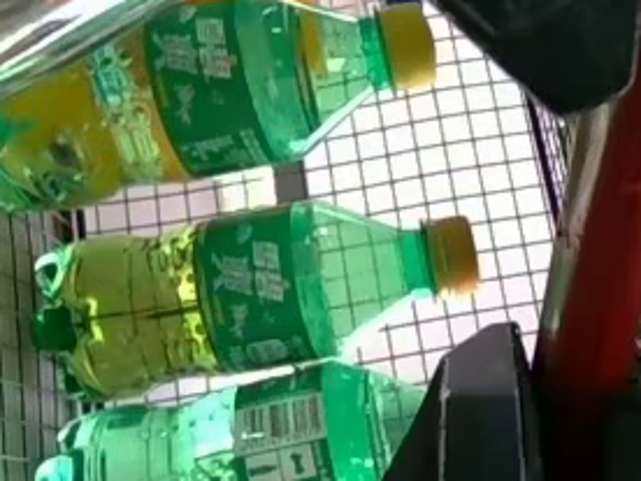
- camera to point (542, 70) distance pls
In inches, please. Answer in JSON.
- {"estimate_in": 2.6}
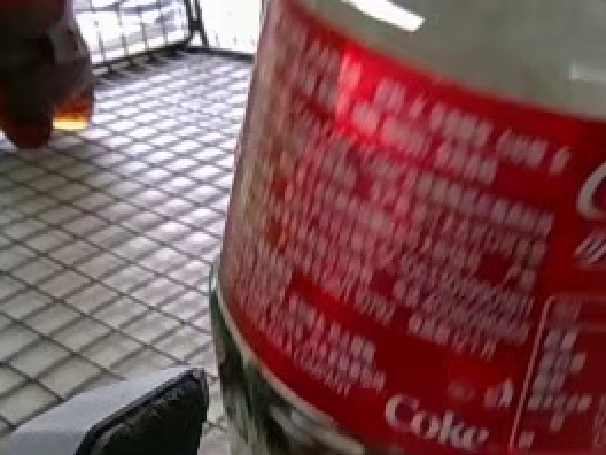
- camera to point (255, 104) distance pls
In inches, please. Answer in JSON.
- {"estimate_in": 3.7}
